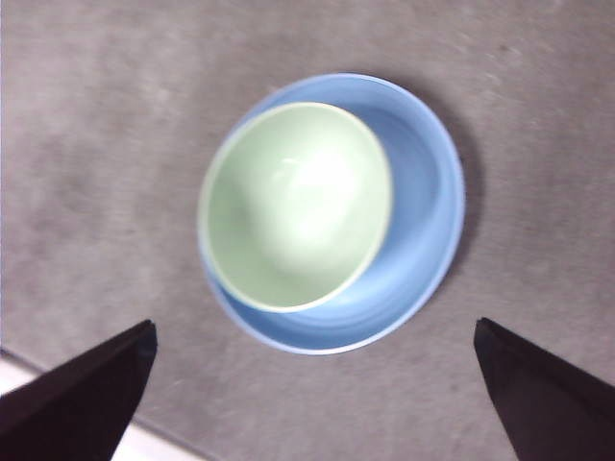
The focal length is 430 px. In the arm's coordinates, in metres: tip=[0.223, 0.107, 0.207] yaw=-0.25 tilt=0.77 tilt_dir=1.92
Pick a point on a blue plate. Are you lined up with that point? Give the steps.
Blue plate: pixel (408, 268)
Spot straight below the gripper: (449, 335)
Offset right in the picture: about -0.022 m
Offset up in the picture: about 0.044 m
Picture right, in the arm's axes = (cos(yaw), sin(yaw)) = (cos(-0.25), sin(-0.25)) = (0.969, -0.247)
Picture up, in the arm's axes = (-sin(yaw), cos(yaw)) = (0.247, 0.969)
Move = offset right * picture right + offset up * picture up = -0.022 * (0.969, -0.247) + 0.044 * (0.247, 0.969) = (-0.010, 0.048) m
Target = tip + move = (0.223, 0.107) + (-0.010, 0.048) = (0.213, 0.155) m
Distance to move = sqrt((-0.010)^2 + 0.048^2) = 0.049 m
Lined up (within 0.02 m)? 0.049 >= 0.02, so no
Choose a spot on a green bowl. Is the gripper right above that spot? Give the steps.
Green bowl: pixel (295, 202)
Spot straight below the gripper: (449, 335)
Offset right in the picture: about -0.107 m
Offset up in the picture: about 0.101 m
Picture right, in the arm's axes = (cos(yaw), sin(yaw)) = (cos(-0.25), sin(-0.25)) = (0.969, -0.247)
Picture up, in the arm's axes = (-sin(yaw), cos(yaw)) = (0.247, 0.969)
Move = offset right * picture right + offset up * picture up = -0.107 * (0.969, -0.247) + 0.101 * (0.247, 0.969) = (-0.079, 0.124) m
Target = tip + move = (0.223, 0.107) + (-0.079, 0.124) = (0.144, 0.231) m
Distance to move = sqrt((-0.079)^2 + 0.124^2) = 0.147 m
Lined up (within 0.02 m)? 0.147 >= 0.02, so no
